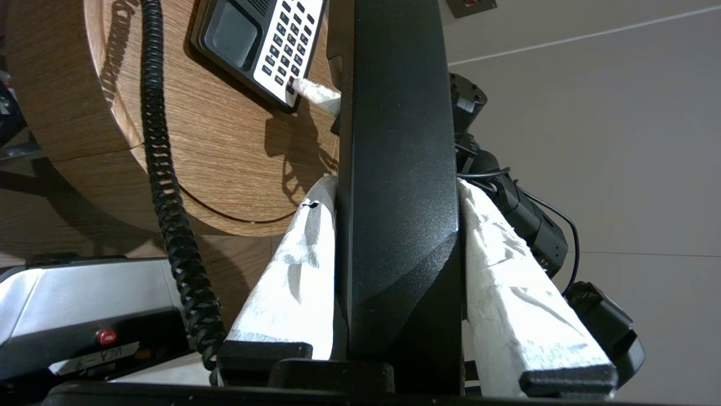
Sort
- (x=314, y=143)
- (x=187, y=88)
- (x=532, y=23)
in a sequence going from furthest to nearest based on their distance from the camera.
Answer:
(x=532, y=23) → (x=314, y=143) → (x=187, y=88)

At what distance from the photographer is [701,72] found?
0.701m

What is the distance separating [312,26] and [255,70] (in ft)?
0.402

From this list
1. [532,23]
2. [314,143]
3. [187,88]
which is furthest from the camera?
[532,23]

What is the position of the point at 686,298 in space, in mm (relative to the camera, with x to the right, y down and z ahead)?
(576, 161, 648)

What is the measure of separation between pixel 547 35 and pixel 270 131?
2.369 ft

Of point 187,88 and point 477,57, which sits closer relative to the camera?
point 187,88

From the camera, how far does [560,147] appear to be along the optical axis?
2.670 ft

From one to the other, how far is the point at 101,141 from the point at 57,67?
0.230ft

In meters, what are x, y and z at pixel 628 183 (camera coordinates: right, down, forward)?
(0.531, -0.048, 0.729)

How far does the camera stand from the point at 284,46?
454 mm

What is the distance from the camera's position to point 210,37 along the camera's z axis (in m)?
0.374

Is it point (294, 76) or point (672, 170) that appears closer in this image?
point (294, 76)

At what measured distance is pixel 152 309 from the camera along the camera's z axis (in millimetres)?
670

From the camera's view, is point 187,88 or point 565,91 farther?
point 565,91

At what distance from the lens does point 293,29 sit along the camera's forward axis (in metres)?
0.464

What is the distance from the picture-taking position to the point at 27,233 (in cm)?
73.4

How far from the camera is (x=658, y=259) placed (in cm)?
67.9

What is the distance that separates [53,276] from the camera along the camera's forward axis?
54.7 centimetres

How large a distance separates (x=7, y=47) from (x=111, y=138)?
0.472ft

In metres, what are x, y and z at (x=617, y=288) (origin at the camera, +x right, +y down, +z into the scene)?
(0.492, 0.157, 0.707)

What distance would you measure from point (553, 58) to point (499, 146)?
23.9cm

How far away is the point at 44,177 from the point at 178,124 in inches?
24.03
